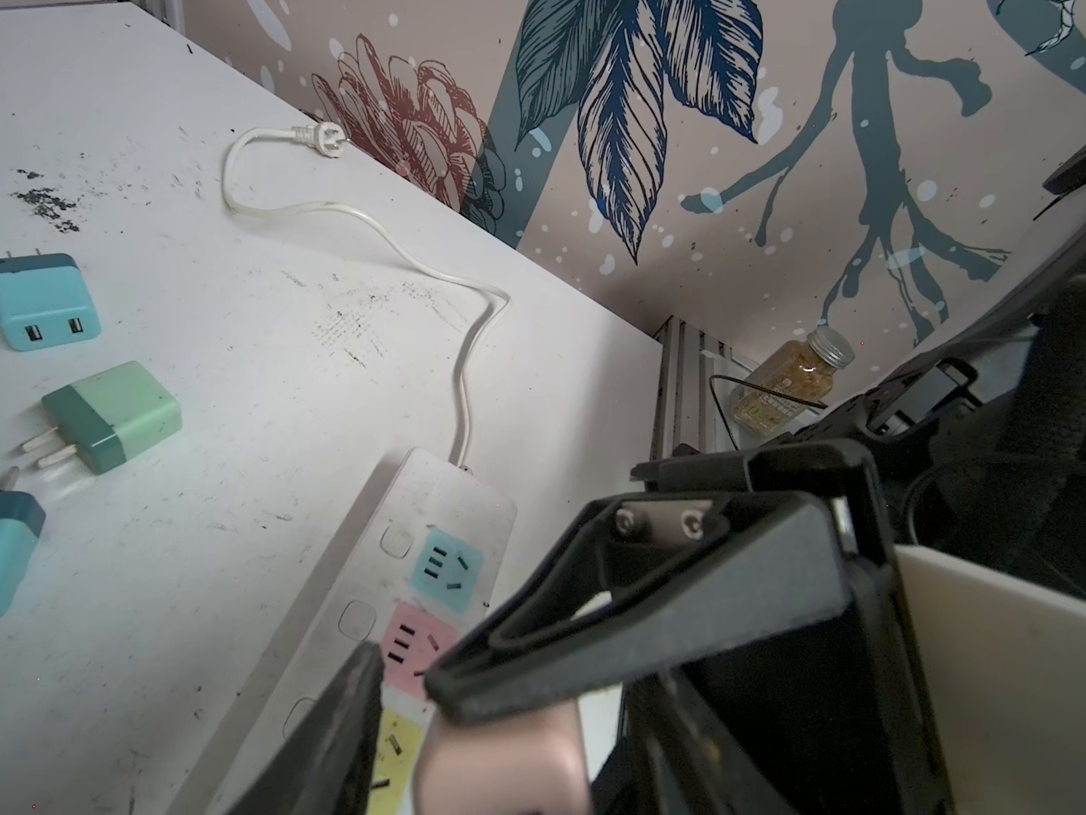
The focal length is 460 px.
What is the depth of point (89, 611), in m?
0.208
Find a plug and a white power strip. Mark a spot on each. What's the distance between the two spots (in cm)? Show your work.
Plug: pixel (37, 290), depth: about 25.7 cm
White power strip: pixel (417, 578), depth: about 24.4 cm
Gap in the image plane: about 26.1 cm
Depth gap = 25.7 - 24.4 = 1.3 cm
Straight-line distance = sqrt(gap in the image plane^2 + depth gap^2) = sqrt(26.1^2 + 1.3^2) = 26.1 cm
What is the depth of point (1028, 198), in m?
0.411
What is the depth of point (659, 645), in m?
0.078
